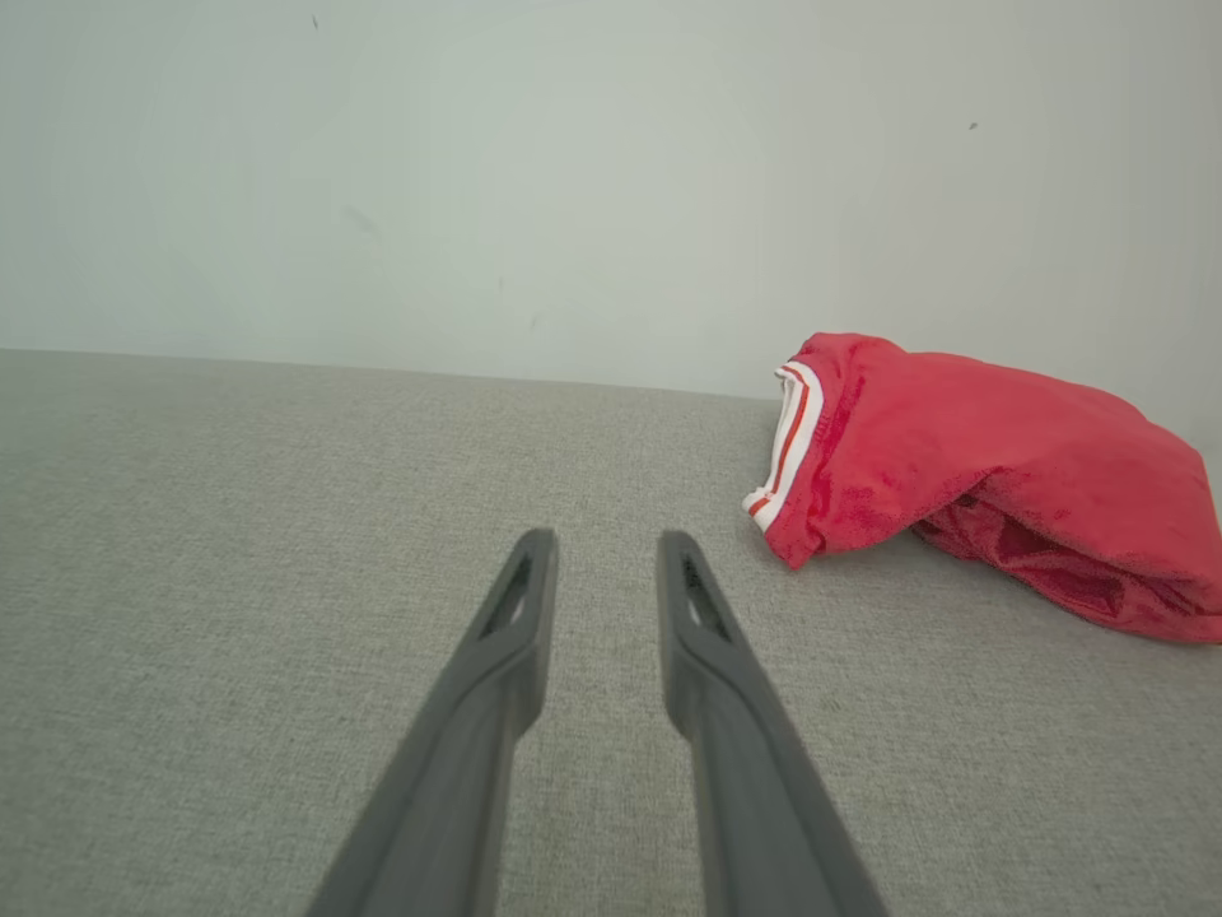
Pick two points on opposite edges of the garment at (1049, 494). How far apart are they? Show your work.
Physical size ≈ 18.5 cm
Edge pixels: (772, 440), (1220, 528)
Size in the image = √((1220 − 772)² + (528 − 440)²) = 457 px
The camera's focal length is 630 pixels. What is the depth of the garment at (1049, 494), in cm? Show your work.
Distance from the camera = focal length × physical size ÷ size in the image = 630 × 18.5 ÷ 457 = 25.5 cm
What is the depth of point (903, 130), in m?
0.531
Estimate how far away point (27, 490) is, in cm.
32.0
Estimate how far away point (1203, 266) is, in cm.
56.9
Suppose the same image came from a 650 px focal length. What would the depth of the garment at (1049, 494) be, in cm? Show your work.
Distance from the camera = focal length × physical size ÷ size in the image = 650 × 18.5 ÷ 457 = 26.3 cm
